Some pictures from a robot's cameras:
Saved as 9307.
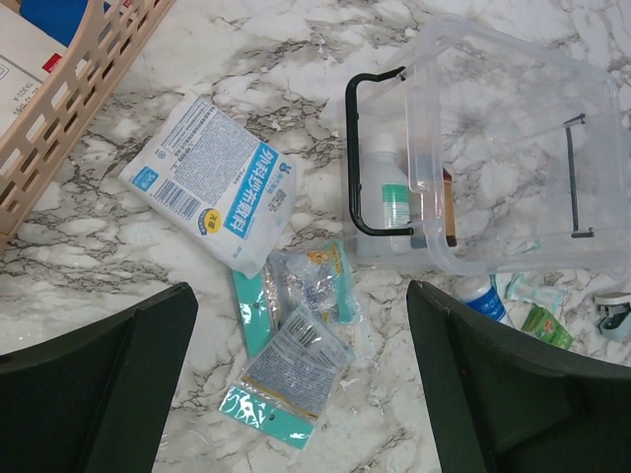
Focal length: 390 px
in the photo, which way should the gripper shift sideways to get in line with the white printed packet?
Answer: Left.
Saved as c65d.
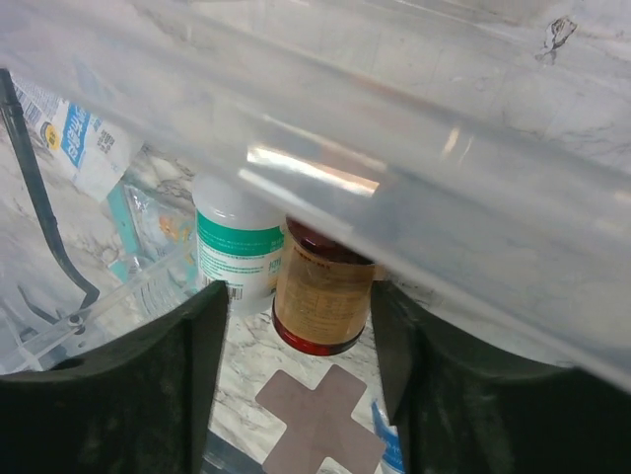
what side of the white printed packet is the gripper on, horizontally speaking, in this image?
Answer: Right.
